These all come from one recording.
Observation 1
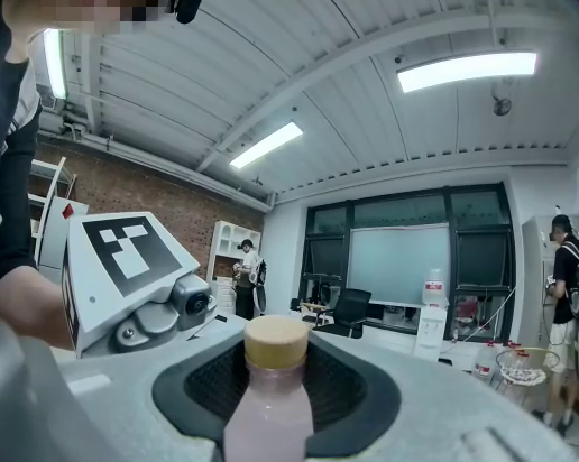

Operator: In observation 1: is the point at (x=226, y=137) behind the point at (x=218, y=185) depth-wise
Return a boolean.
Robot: False
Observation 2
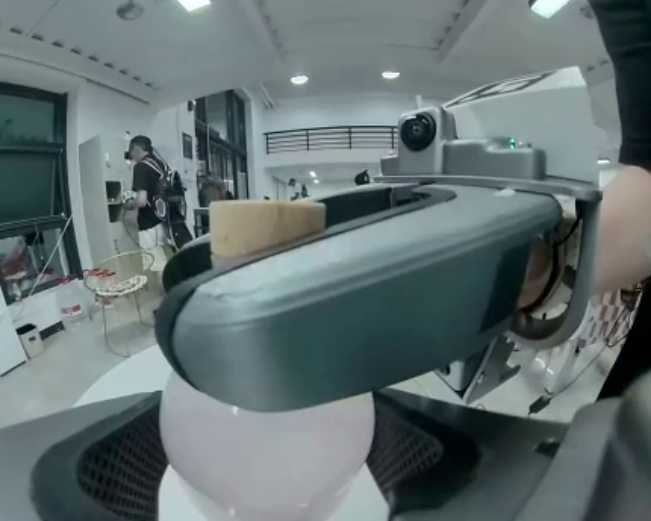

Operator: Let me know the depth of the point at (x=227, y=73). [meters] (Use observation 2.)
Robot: About 2.3 m.
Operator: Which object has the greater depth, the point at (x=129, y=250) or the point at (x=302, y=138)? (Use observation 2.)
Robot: The point at (x=302, y=138).
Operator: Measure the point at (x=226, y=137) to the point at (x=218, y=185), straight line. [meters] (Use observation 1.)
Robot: About 1.1 m.
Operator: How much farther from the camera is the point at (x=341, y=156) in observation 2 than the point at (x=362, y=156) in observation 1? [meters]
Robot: 5.5 m.
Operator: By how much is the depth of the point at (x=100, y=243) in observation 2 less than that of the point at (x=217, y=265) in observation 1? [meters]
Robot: 1.6 m.
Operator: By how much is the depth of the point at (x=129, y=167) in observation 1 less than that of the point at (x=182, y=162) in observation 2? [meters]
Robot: 1.2 m.
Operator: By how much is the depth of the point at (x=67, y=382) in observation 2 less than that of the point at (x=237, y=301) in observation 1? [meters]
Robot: 2.0 m.
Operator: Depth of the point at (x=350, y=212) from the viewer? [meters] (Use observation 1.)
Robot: About 3.2 m.
